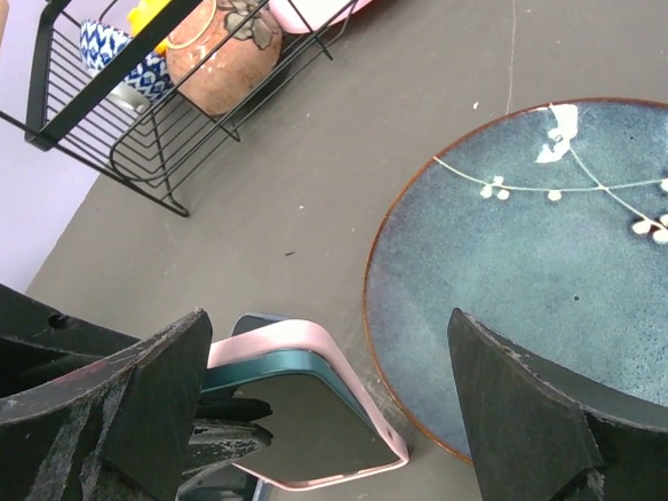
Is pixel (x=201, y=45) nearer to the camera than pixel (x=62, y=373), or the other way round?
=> Pixel (x=62, y=373).
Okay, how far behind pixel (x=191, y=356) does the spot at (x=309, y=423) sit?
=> About 1.7in.
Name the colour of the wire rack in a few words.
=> Black
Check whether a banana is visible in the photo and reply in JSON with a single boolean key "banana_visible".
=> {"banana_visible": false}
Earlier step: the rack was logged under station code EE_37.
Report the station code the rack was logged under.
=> EE_37
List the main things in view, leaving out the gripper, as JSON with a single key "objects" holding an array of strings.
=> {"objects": ["round blue plate with white floral design", "black wire rack", "blue and white patterned bowl", "orange-brown pot-like container", "yellow item", "pink item in the rack", "pink and teal rimmed object"]}
